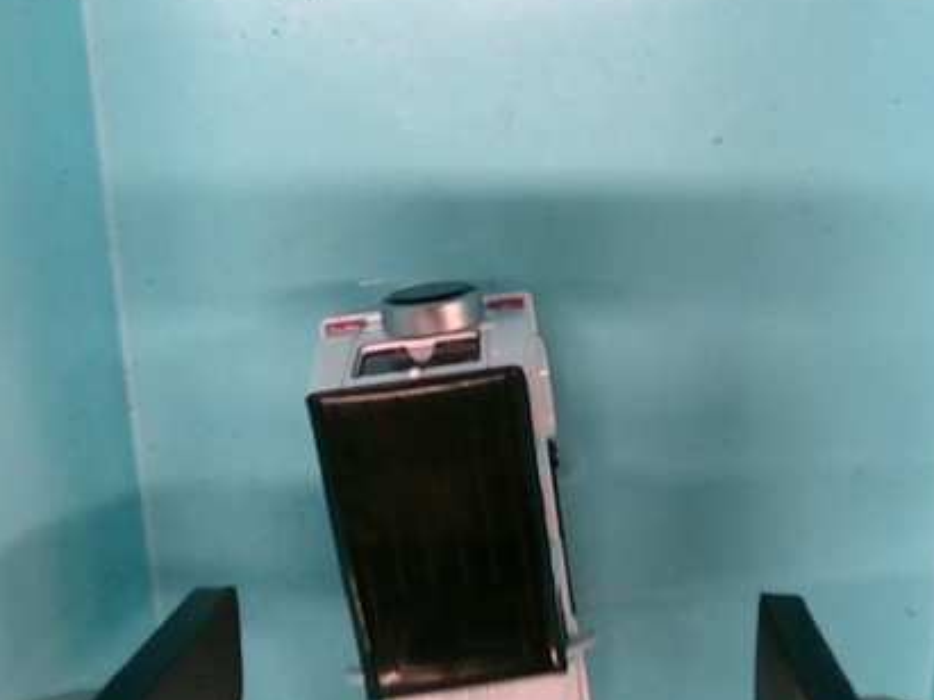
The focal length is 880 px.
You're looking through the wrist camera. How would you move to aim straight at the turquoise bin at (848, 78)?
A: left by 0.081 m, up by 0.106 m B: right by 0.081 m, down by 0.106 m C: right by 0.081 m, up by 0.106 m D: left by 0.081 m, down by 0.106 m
C
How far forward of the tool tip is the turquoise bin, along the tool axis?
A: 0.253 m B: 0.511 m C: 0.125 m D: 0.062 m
D
